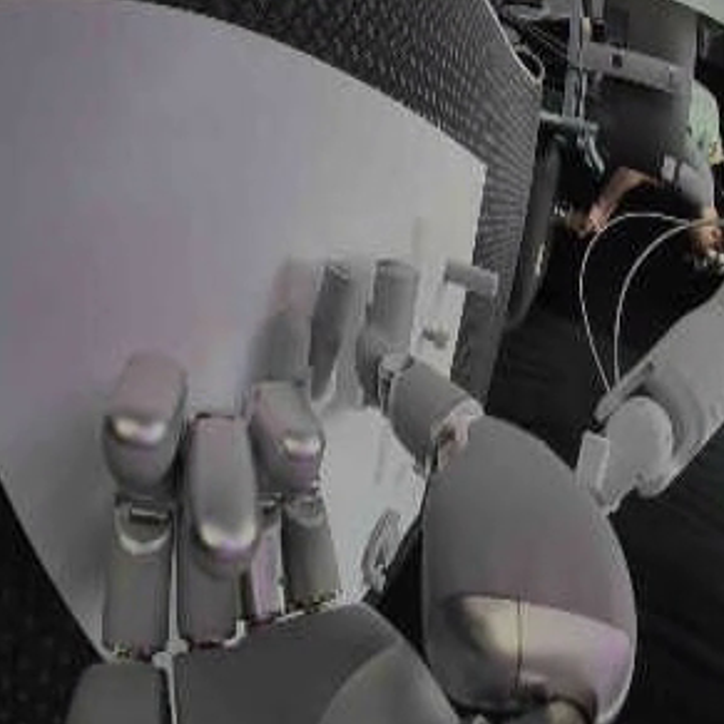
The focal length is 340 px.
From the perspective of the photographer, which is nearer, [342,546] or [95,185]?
[95,185]

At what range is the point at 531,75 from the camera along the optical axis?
41.6cm

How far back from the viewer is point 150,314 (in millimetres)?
88

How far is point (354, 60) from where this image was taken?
13.4cm

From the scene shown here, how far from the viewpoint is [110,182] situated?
0.069m

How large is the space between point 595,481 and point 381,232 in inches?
12.39

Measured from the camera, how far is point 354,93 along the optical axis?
0.139 meters

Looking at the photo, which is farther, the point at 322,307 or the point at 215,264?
the point at 322,307

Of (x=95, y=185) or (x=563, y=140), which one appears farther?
(x=563, y=140)

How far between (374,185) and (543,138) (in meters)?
1.482

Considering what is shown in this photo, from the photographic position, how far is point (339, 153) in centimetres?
14.0

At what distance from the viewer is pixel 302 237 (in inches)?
5.31

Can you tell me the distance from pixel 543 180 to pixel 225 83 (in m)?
1.595

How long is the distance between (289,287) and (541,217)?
1.597 m

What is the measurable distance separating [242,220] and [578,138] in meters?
1.367

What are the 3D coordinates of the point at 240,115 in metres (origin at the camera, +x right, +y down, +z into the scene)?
(-0.039, -0.067, 0.097)

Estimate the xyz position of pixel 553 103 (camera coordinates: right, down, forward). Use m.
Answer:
(0.707, -0.782, 1.013)

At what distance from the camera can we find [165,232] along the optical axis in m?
0.087

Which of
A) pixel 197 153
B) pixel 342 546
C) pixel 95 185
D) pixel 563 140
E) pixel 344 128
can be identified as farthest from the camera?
pixel 563 140

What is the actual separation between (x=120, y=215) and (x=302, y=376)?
0.097 meters

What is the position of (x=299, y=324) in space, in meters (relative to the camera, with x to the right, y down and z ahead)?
(-0.027, -0.013, 0.145)

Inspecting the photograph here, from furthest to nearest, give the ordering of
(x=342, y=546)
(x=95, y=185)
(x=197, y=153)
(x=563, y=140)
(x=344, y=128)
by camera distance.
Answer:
(x=563, y=140) → (x=342, y=546) → (x=344, y=128) → (x=197, y=153) → (x=95, y=185)

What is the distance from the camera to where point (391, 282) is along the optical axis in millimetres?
147
